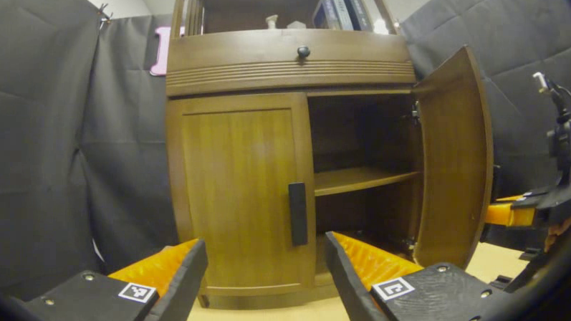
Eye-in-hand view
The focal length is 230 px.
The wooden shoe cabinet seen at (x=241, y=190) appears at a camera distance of 0.468 metres.
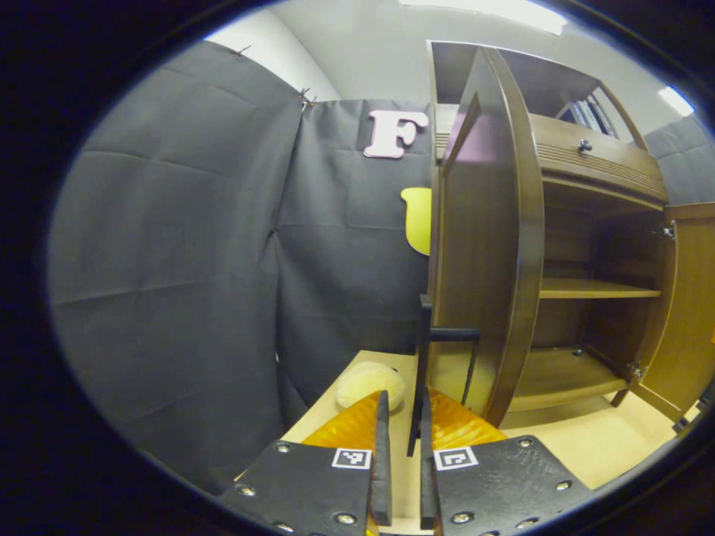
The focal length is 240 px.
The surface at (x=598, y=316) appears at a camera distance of 0.467 metres.
